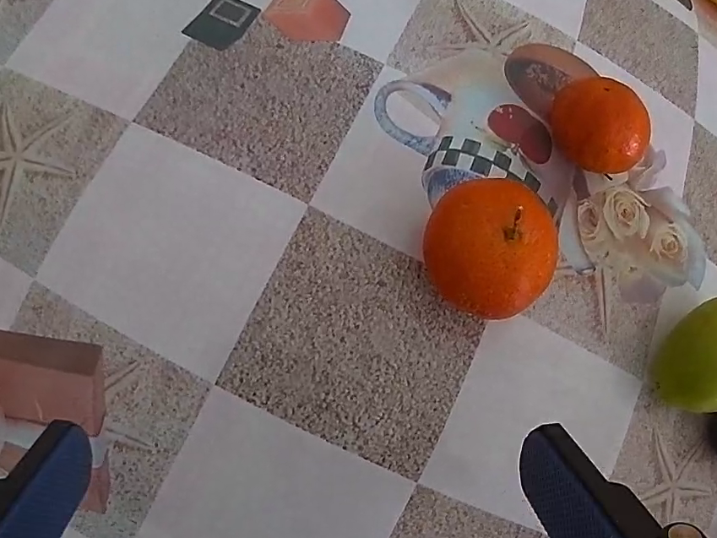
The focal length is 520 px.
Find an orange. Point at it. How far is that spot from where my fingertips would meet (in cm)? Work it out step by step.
Where the fingertips would meet: at (300, 407), depth ~ 13.1 cm
Orange: at (491, 239), depth ~ 12.9 cm
Ahead = object depth - fingertip depth = 12.9 - 13.1 = -0.2 cm
Right of the fingertips ~ 5.0 cm
Down from the fingertips ~ -4.3 cm
Total distance = sqrt(ahead**2 + right**2 + down**2) = sqrt((-0.2)**2 + 5.0**2 + (-4.3)**2) = 6.6 cm
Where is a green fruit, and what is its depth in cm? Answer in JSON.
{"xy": [716, 354], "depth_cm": 12.8}
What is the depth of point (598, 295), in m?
0.161
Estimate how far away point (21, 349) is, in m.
0.145
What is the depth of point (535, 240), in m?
0.129
